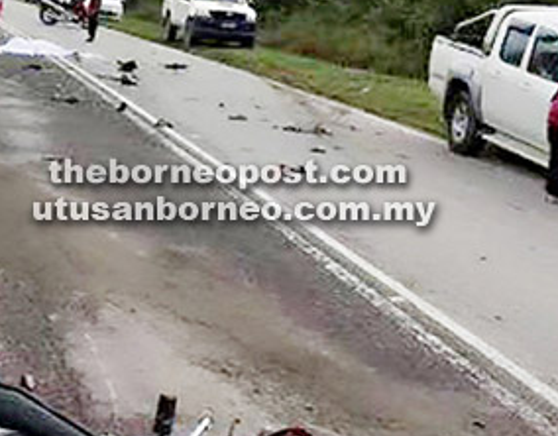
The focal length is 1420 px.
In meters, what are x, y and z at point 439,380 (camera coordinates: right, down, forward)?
(0.80, 0.81, 7.14)

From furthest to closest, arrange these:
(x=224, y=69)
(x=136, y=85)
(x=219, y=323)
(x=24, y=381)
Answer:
1. (x=224, y=69)
2. (x=136, y=85)
3. (x=219, y=323)
4. (x=24, y=381)

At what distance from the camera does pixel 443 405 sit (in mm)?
6714

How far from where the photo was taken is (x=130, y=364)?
6852 mm

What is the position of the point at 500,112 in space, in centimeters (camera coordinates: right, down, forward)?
(250, -119, 1613)

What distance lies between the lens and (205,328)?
25.4ft

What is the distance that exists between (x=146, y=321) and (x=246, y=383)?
1.16m

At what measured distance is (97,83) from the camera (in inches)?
873

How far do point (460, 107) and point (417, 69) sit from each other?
16.3 m

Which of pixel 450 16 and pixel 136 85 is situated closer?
pixel 136 85

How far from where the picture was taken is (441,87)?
17.9m

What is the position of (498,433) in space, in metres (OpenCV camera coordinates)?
(0.98, 0.96, 6.38)

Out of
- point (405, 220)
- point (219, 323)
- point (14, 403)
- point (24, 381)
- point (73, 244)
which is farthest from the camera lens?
point (405, 220)

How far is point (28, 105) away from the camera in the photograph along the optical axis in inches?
722

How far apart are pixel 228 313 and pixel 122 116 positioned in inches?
402

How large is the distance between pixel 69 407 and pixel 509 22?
37.6ft

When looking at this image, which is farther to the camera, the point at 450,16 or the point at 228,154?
the point at 450,16

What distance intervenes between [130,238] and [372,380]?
3502 millimetres

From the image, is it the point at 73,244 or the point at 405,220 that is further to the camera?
the point at 405,220

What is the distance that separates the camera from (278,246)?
1033cm

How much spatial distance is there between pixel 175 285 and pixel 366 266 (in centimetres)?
167

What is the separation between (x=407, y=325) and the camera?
821 cm

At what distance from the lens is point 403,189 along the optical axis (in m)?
13.9
